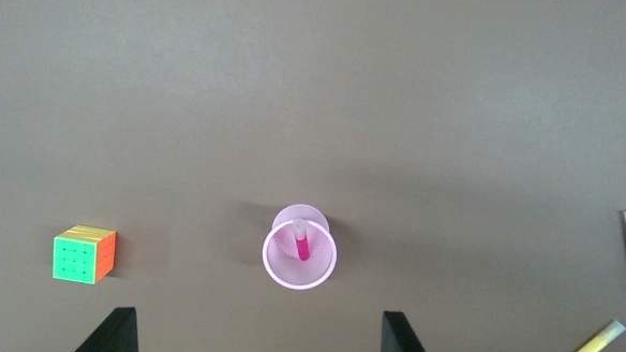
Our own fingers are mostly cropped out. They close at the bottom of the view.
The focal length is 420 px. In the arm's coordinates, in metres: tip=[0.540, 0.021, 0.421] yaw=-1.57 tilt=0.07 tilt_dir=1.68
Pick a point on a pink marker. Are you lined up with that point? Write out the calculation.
Pink marker: at (298, 223)
Spot straight below the gripper: (300, 194)
Gap right in the picture: about 0.001 m
Gap up in the picture: about -0.023 m
Picture right, in the arm's axes = (cos(yaw), sin(yaw)) = (cos(-1.57), sin(-1.57)) = (0.001, -1.000)
Picture up, in the arm's axes = (-sin(yaw), cos(yaw)) = (1.000, 0.001)
Move = gap right * picture right + gap up * picture up = 0.001 * (0.001, -1.000) + (-0.023) * (1.000, 0.001) = (-0.023, -0.001) m
Target = tip + move = (0.540, 0.021) + (-0.023, -0.001) = (0.517, 0.020) m
Length of the move = sqrt((-0.023)^2 + (-0.001)^2) = 0.023 m
Lined up (within 0.02 m)? 0.023 >= 0.02, so no
